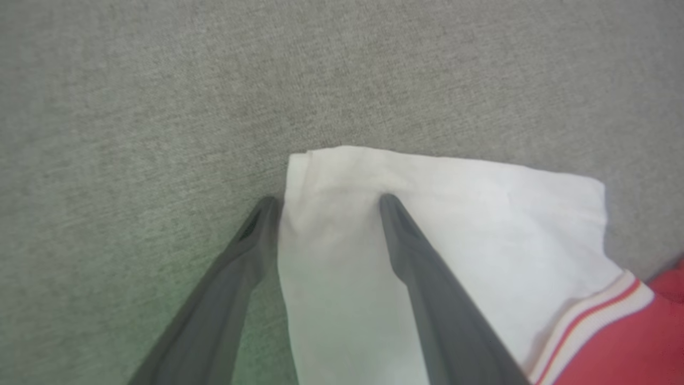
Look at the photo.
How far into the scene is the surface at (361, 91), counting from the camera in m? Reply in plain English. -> It's roughly 0.112 m from the lens.
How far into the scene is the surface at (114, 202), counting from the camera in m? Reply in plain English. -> It's roughly 0.094 m from the lens.
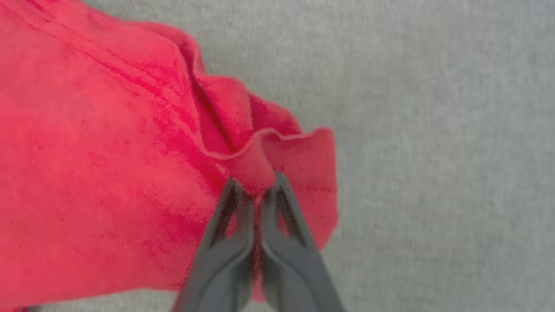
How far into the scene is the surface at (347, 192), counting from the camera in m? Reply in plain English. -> It's roughly 0.188 m from the lens.
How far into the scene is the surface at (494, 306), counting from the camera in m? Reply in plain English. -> It's roughly 0.196 m from the lens.
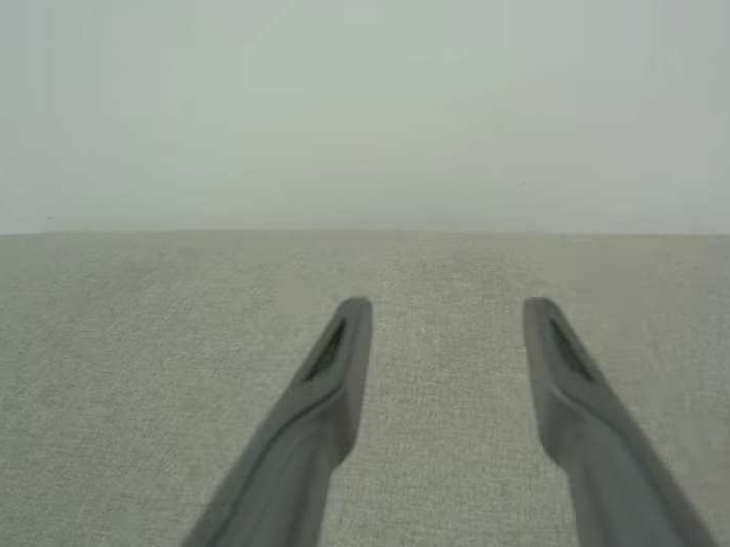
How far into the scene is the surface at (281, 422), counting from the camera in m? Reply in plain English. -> It's roughly 0.084 m from the lens.
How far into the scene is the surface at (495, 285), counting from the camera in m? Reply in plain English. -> It's roughly 0.395 m from the lens.
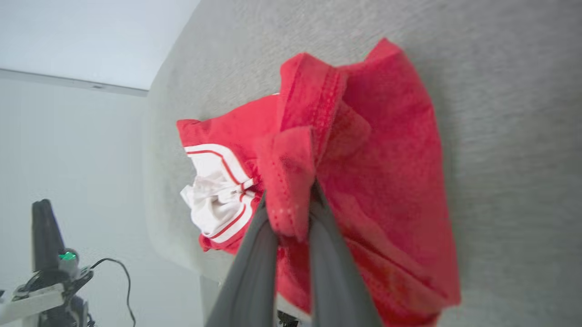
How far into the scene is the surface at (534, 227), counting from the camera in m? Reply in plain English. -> It's roughly 0.104 m from the lens.
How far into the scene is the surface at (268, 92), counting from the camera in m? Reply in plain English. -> It's roughly 0.228 m from the lens.
